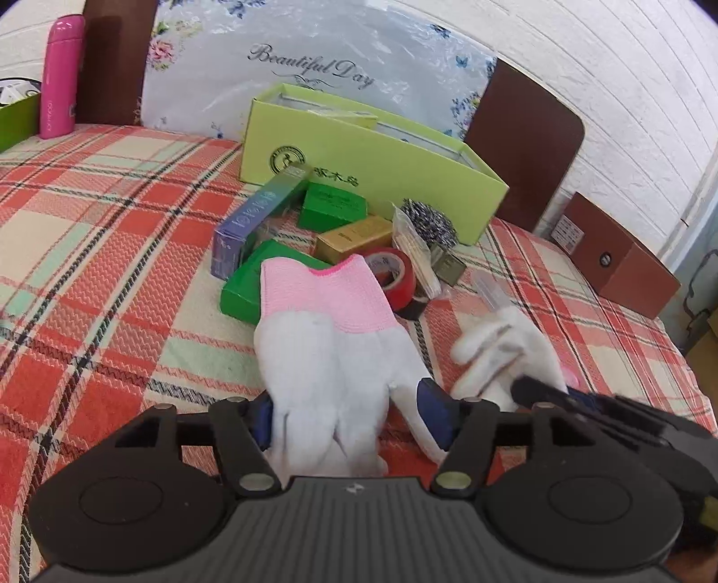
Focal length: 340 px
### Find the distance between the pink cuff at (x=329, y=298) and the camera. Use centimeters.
About 17.4 cm.

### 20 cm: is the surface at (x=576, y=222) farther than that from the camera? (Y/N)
Y.

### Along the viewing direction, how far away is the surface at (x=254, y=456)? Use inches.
About 2.7 in.

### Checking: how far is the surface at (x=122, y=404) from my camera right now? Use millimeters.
About 126 mm.

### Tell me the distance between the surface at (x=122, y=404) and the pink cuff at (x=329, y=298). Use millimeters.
About 120 mm.

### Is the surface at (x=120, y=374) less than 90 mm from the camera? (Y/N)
N.

